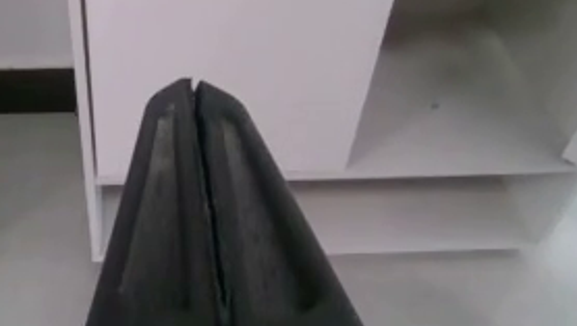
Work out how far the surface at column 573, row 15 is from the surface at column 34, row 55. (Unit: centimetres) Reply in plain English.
The distance from the surface at column 573, row 15 to the surface at column 34, row 55 is 65.6cm.

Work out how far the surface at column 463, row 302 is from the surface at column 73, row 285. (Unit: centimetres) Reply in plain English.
The distance from the surface at column 463, row 302 to the surface at column 73, row 285 is 45.4cm.

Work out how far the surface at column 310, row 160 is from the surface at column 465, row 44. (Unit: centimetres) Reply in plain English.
The distance from the surface at column 310, row 160 to the surface at column 465, row 44 is 31.8cm.

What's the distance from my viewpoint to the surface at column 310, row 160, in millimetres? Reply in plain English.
The range from the camera to the surface at column 310, row 160 is 734mm.

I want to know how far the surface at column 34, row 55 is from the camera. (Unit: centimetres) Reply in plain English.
The surface at column 34, row 55 sits 89.8cm from the camera.

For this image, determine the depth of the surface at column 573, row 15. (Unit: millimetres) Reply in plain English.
In this image, the depth of the surface at column 573, row 15 is roughly 793mm.

